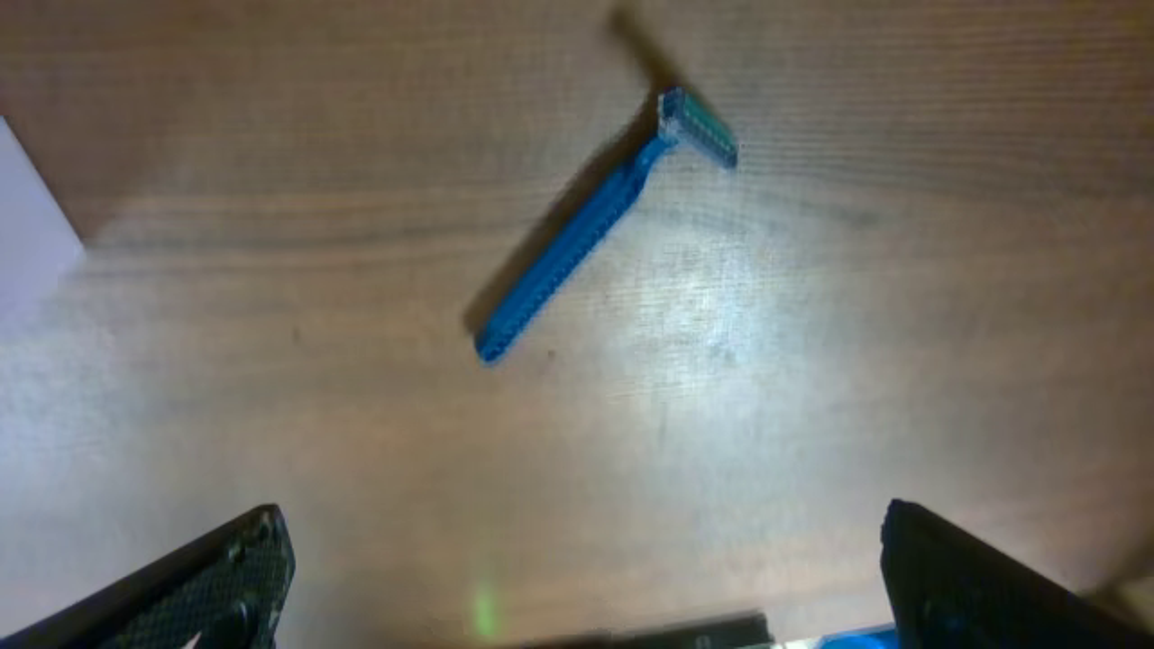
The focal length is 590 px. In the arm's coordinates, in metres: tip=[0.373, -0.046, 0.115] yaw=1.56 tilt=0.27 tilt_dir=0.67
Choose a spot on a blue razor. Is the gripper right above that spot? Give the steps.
Blue razor: pixel (687, 125)
Spot straight below the gripper: (508, 206)
Error right in the picture: about 0.050 m
Error up in the picture: about 0.032 m
Picture right, in the arm's axes = (cos(yaw), sin(yaw)) = (cos(1.56), sin(1.56)) = (0.011, 1.000)
Picture up, in the arm's axes = (-sin(yaw), cos(yaw)) = (-1.000, 0.011)
Move = error right * picture right + error up * picture up = 0.050 * (0.011, 1.000) + 0.032 * (-1.000, 0.011) = (-0.031, 0.050) m
Target = tip + move = (0.373, -0.046) + (-0.031, 0.050) = (0.342, 0.004) m
Length of the move = sqrt((-0.031)^2 + 0.050^2) = 0.059 m
Lined up (within 0.02 m)? 0.059 >= 0.02, so no
